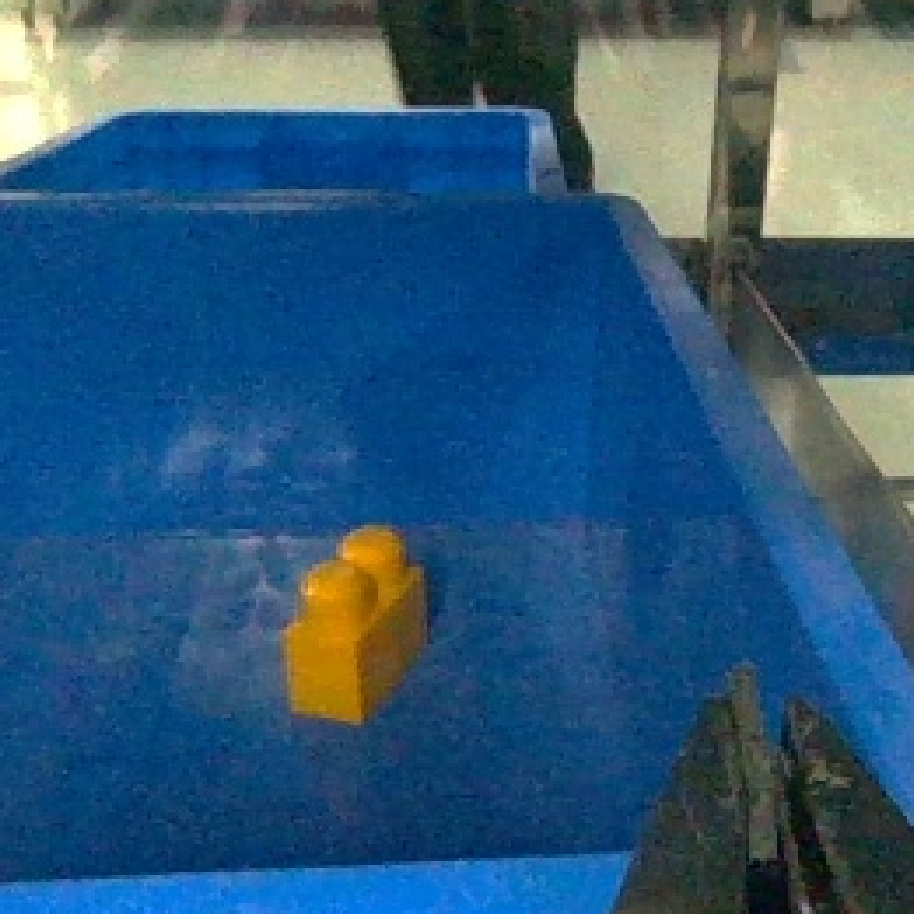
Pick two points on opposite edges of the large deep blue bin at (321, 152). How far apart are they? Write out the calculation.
Real span ≈ 34.4 cm
Endpoints: (33, 152), (555, 152)
Span in the image = 555 - 33 = 522 px
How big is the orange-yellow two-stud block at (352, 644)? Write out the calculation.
Real span ≈ 7.6 cm
Endpoints: (327, 716), (393, 531)
Span in the image = √((393 - 327)² + (716 - 531)²) = 196 px
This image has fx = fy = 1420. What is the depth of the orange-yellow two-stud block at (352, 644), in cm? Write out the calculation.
Distance from the camera = focal length · real span / span in the image = 1420 · 7.6 / 196 = 55.1 cm
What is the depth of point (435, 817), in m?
0.504
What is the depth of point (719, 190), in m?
1.081
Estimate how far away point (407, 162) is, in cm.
106.8
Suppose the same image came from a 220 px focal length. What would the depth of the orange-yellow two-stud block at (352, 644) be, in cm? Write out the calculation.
Distance from the camera = focal length · real span / span in the image = 220 · 7.6 / 196 = 8.5 cm
